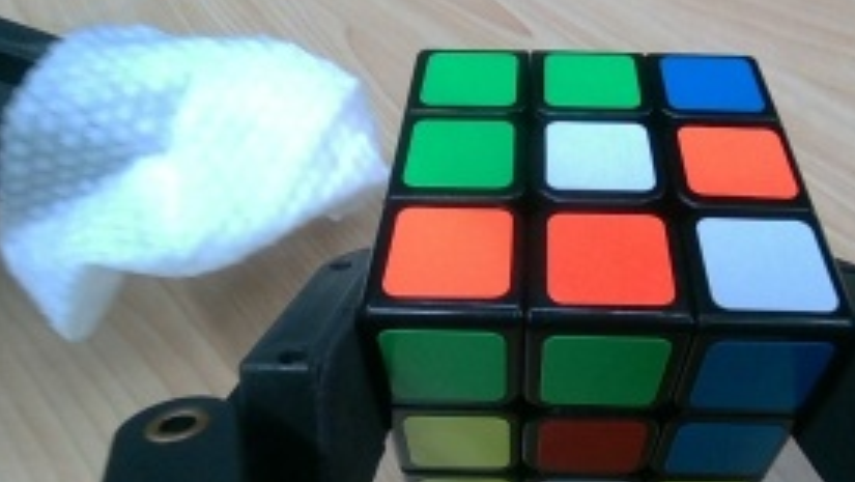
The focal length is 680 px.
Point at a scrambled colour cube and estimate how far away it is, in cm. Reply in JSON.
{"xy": [592, 284], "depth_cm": 7.0}
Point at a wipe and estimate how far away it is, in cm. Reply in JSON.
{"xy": [166, 166], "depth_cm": 12.4}
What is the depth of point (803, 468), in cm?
15.3
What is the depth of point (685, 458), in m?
0.088
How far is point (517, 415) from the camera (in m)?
0.080
